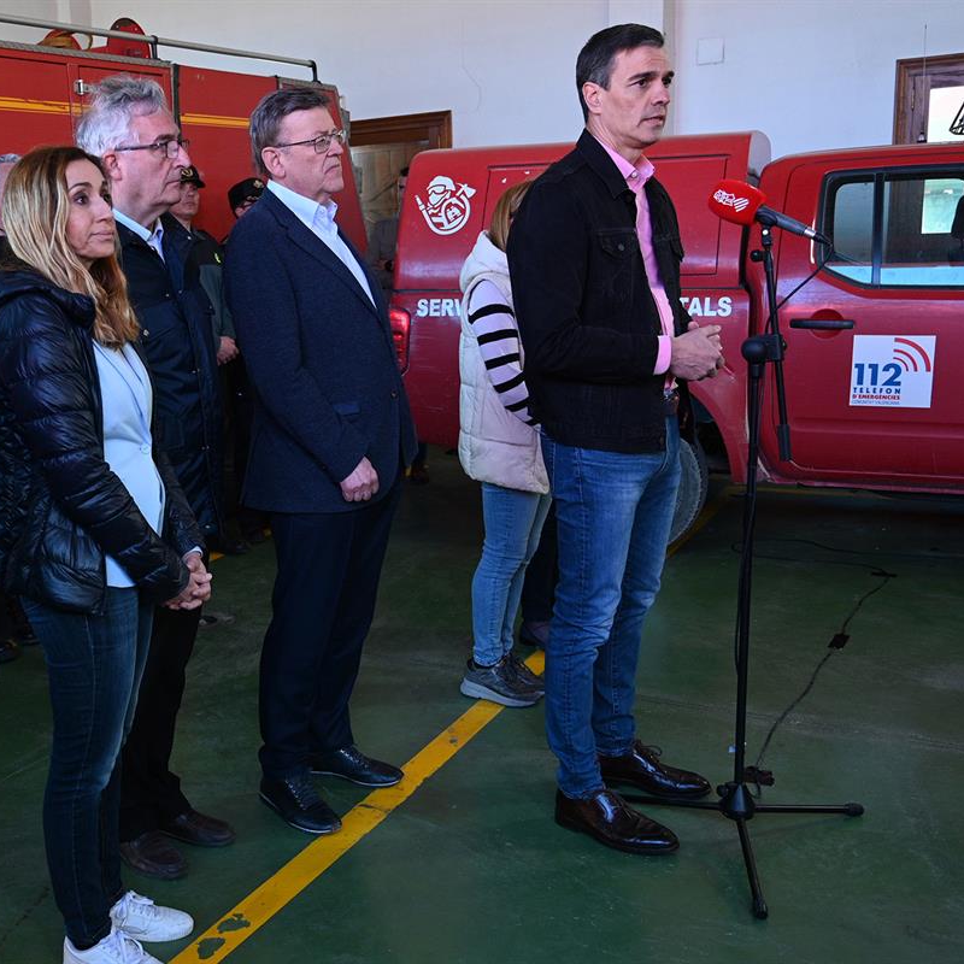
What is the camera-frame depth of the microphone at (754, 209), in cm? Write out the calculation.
Edge pixels: (708, 200), (831, 241)
Real size across the view ~ 32.5 cm
Apparent size = sqrt((831 - 708)**2 + (241 - 200)**2) = 130 px
Focal length ~ 1150 px
Depth = focal length * real size / apparent size = 1150 * 32.5 / 130 = 287.5 cm
